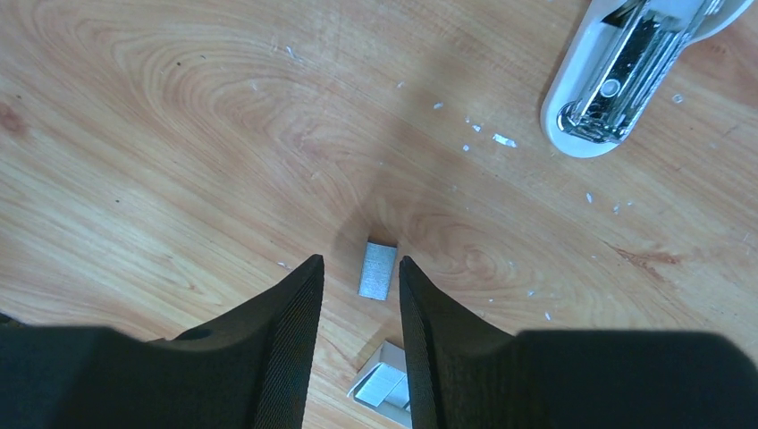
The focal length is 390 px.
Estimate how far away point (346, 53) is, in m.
0.129
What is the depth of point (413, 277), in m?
0.116
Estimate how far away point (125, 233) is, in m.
0.173
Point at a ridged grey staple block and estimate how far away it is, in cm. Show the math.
Location: (380, 256)
Opposite edges: (363, 268), (391, 274)
Size in pixels = √((391 - 363)² + (274 - 268)²) = 29 px
Real size ≈ 1.2 cm
Distance = focal length · real size / size in pixels = 390 · 1.2 / 29 = 16.1 cm
